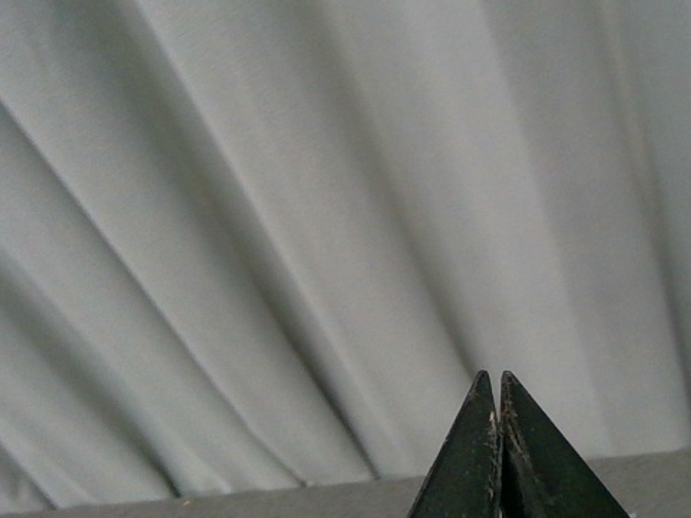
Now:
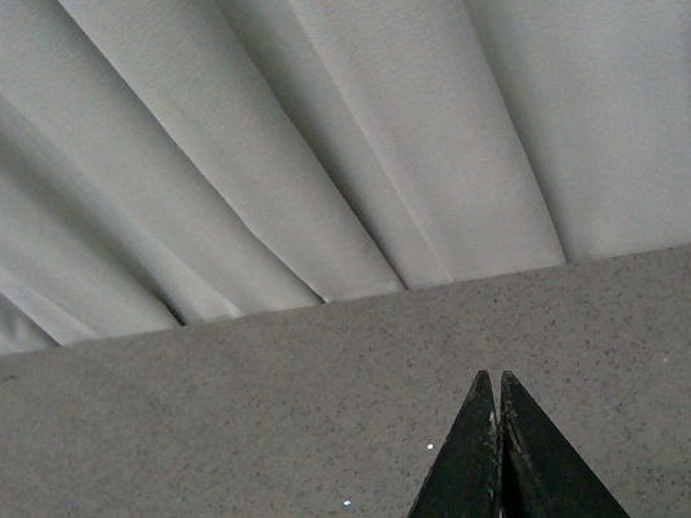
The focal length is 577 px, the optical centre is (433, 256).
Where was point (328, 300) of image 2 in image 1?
[309, 484]
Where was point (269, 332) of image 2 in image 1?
[255, 511]
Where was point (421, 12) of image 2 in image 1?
[392, 297]
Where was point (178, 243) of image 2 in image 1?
[186, 433]
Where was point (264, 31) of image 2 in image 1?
[277, 289]
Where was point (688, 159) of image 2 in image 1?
[594, 399]
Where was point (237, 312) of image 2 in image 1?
[228, 488]
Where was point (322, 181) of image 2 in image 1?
[312, 393]
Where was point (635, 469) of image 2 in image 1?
out of view
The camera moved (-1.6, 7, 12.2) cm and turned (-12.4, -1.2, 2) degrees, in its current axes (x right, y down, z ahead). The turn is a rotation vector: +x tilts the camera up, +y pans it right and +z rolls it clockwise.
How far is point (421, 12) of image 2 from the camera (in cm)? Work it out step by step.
Match in image 1: (392, 297)
Lens distortion: small
With the camera's turn undone = (392, 297) rotated by (12.4, 1.2, -2) degrees = (403, 173)
Parallax in y = 173 - 12 = 161 px
Pixels from centre = 173 - 256 = -83 px
Depth = (focal length × move down - pixels from centre × move ahead) / parallax = (577 × 7 - (-83) × 12.2) / 161 = (4039 - (-1012.6)) / 161 = 5051.6 / 161 = 31.4 cm
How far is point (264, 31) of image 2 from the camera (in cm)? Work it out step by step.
Match in image 1: (277, 289)
Lens distortion: small
With the camera's turn undone = (277, 289) rotated by (12.4, 1.2, -2) degrees = (287, 169)
Parallax in y = 169 - 31 = 138 px
Pixels from centre = 169 - 256 = -87 px
Depth = (focal length × move down - pixels from centre × move ahead) / parallax = (577 × 7 - (-87) × 12.2) / 138 = (4039 - (-1061.4)) / 138 = 5100.4 / 138 = 37.0 cm
